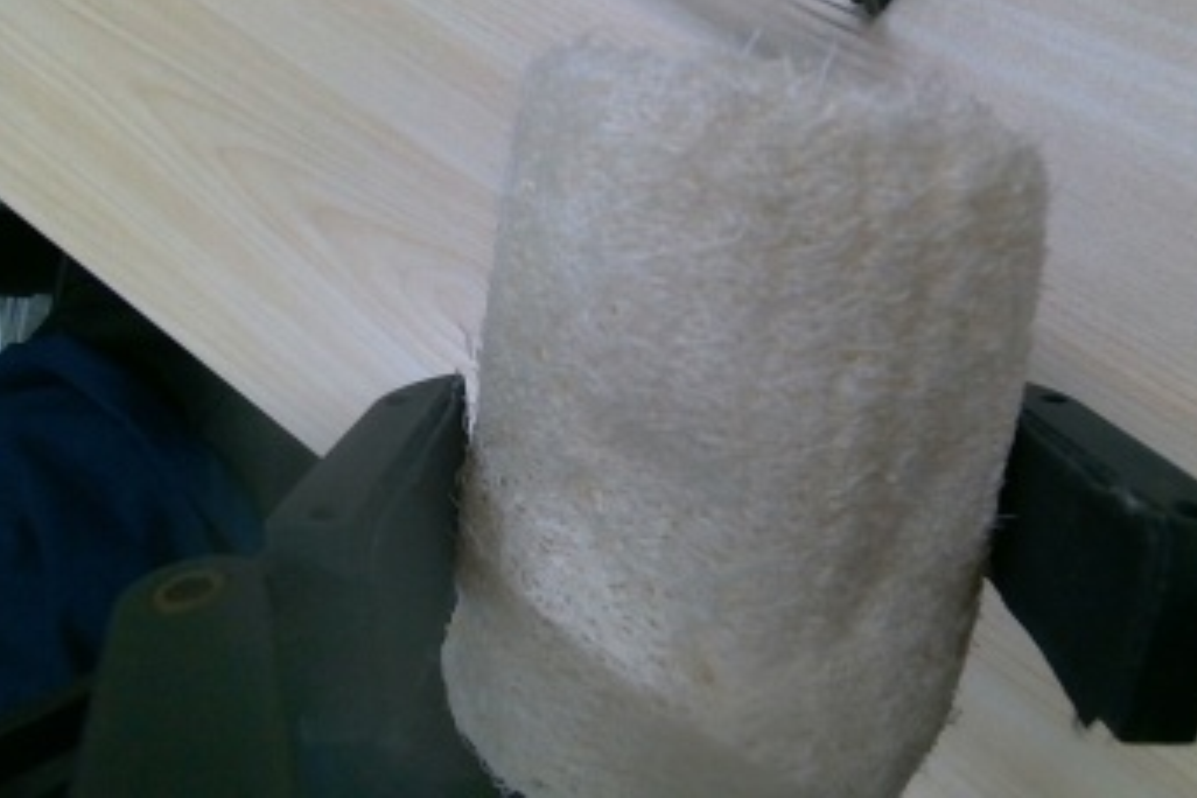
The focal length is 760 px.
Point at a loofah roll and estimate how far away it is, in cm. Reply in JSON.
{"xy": [747, 432], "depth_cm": 6.7}
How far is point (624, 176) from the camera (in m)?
0.065
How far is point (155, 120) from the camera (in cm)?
25.4
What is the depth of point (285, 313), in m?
0.247
